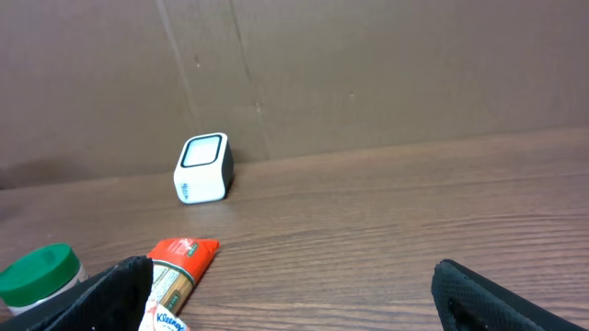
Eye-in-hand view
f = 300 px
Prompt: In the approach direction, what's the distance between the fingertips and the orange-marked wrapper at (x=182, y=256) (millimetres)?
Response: 207 mm

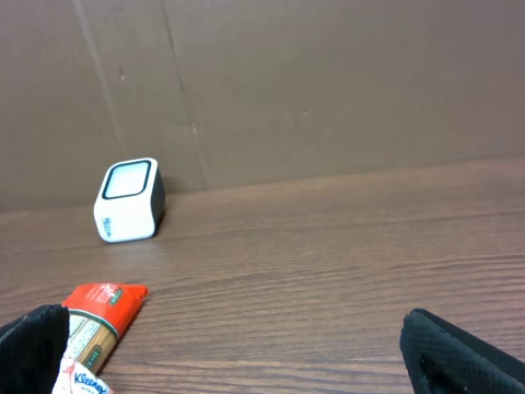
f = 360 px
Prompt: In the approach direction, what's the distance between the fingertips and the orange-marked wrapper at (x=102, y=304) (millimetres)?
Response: 206 mm

